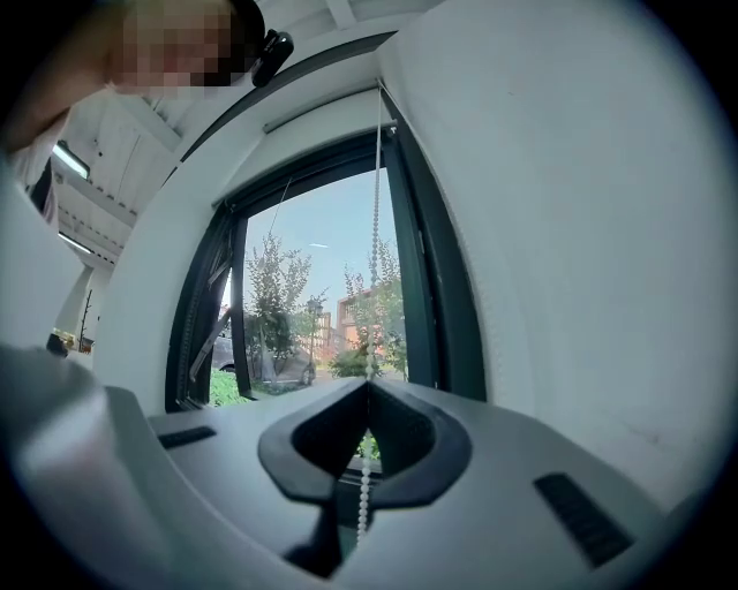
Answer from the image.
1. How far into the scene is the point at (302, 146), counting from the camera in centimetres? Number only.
43.8
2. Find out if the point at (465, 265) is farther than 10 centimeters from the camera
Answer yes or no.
yes
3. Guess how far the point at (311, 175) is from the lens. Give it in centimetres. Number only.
49.3
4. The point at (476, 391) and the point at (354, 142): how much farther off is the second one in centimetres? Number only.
27.6
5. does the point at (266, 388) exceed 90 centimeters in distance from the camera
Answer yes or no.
no
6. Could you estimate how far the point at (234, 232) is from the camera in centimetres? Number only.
60.3
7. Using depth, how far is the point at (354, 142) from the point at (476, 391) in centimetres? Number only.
62.1
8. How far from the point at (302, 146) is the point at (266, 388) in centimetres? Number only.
82.6
